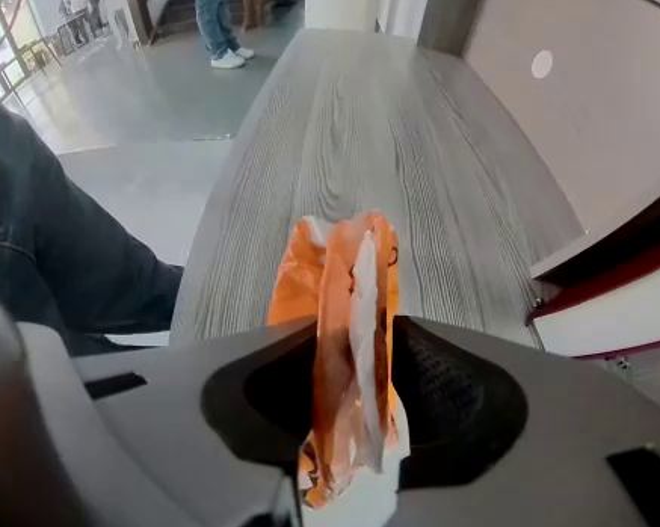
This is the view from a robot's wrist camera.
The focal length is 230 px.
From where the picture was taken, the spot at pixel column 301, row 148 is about 9.4 inches away.
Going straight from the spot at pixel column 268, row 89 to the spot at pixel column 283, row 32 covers 83.4 inches.
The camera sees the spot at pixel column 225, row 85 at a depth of 40.8 inches.
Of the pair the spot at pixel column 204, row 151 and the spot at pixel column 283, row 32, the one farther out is the spot at pixel column 283, row 32.
